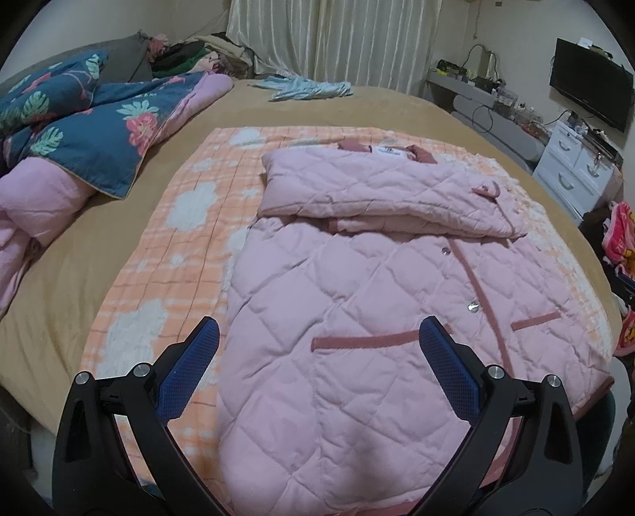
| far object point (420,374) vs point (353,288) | Point (353,288). |
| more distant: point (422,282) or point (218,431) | Point (422,282). |
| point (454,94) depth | 191.4 centimeters. |
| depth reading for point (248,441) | 14.1 centimeters. |
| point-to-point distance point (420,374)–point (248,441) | 15.5 centimeters. |
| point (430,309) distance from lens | 24.0 centimeters. |
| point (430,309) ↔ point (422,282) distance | 3.9 centimeters. |
